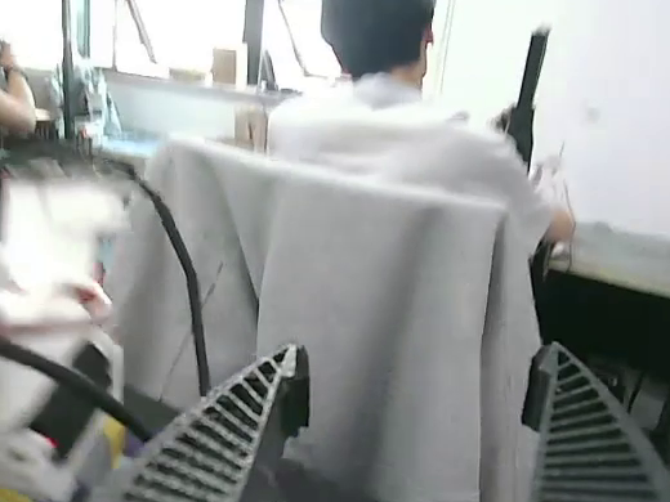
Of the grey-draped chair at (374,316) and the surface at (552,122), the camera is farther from the surface at (552,122).
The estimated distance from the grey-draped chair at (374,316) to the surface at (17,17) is one hundred nine inches.
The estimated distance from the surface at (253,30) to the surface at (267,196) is seventy-nine inches.
